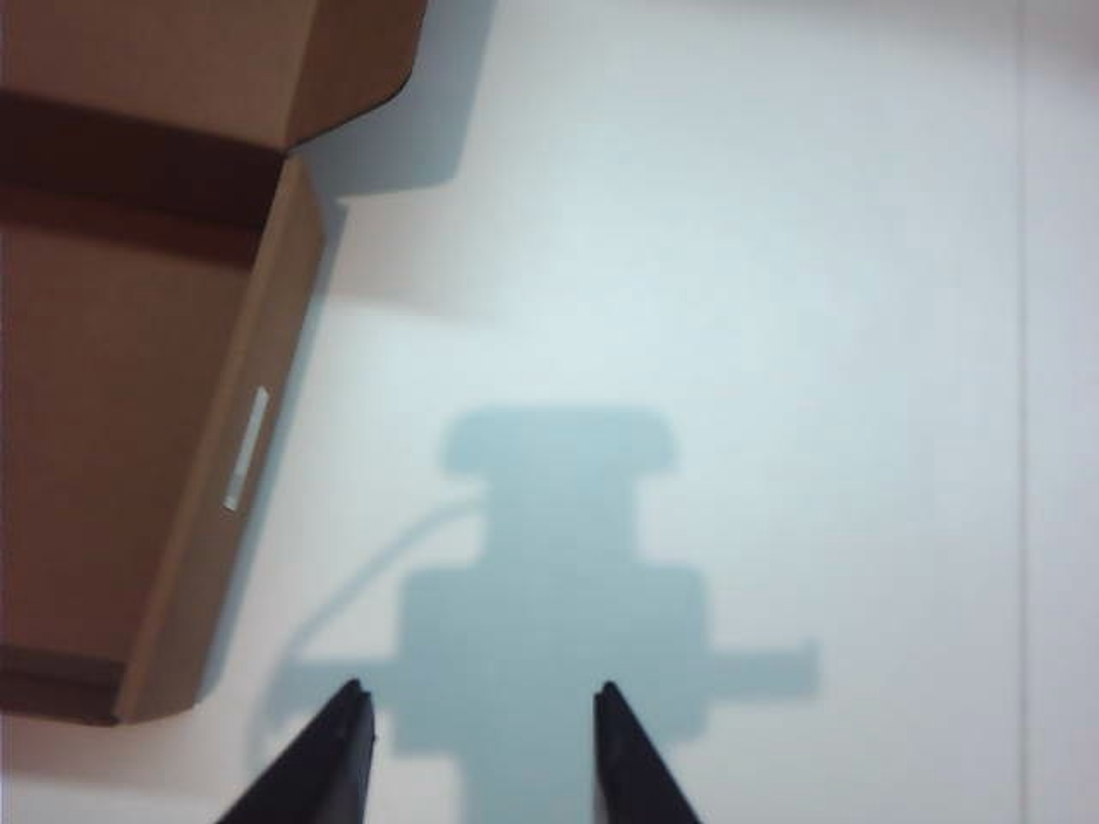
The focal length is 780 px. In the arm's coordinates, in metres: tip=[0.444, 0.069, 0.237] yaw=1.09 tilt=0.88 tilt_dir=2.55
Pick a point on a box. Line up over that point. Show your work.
Box: pixel (157, 431)
Spot straight below the gripper: (462, 681)
Error right in the image ≈ -0.121 m
Error up in the image ≈ 0.088 m
Image right, in the arm's axes = (cos(yaw), sin(yaw)) = (cos(1.09), sin(1.09)) = (0.462, 0.887)
Image up, in the arm's axes = (-sin(yaw), cos(yaw)) = (-0.887, 0.462)
Move = error right × image right + error up × image up = -0.121 × (0.462, 0.887) + 0.088 × (-0.887, 0.462) = (-0.134, -0.067) m
Goal = tip + move = (0.444, 0.069) + (-0.134, -0.067) = (0.310, 0.002) m
Distance to move = √((-0.134)² + (-0.067)²) = 0.150 m
Lined up before moving (within 0.02 m)? 0.150 ≥ 0.02, so no
